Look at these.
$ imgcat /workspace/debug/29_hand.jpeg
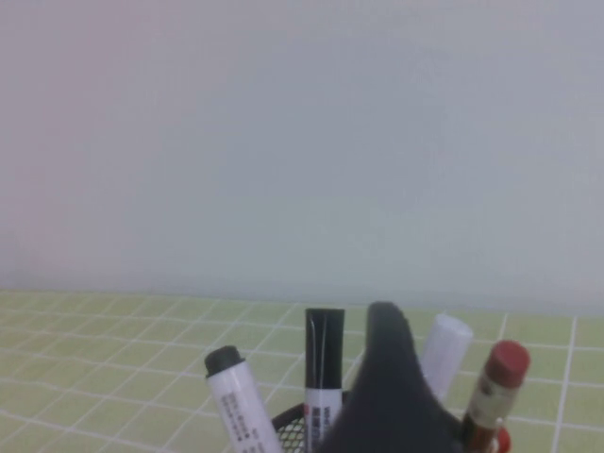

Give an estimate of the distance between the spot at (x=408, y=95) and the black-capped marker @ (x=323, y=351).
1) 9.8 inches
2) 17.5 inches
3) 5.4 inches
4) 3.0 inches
1
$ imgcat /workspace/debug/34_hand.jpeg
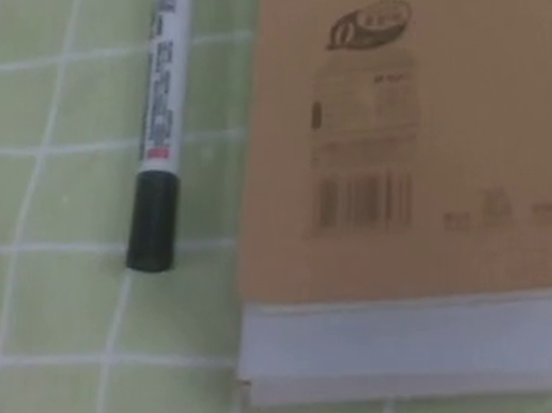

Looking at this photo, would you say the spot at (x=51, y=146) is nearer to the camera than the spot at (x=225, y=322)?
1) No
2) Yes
1
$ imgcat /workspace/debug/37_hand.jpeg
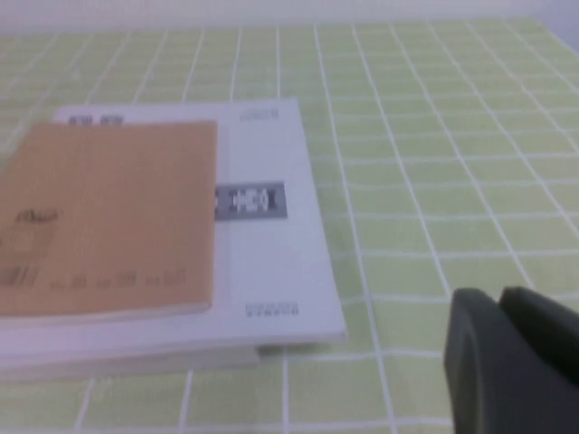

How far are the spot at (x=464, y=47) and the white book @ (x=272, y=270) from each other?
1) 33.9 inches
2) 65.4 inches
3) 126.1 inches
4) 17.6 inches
4
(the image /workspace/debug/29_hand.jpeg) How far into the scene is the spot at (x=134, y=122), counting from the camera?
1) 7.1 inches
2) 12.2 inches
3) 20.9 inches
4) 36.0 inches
3
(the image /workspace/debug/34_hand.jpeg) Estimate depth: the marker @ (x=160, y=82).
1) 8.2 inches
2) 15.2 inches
2
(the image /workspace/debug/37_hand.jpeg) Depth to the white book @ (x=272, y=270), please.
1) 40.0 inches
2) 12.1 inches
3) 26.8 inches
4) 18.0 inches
2
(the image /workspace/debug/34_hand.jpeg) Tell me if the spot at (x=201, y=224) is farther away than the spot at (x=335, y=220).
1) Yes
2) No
1
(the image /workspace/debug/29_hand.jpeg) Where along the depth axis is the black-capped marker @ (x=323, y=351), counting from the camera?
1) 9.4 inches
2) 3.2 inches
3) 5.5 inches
1
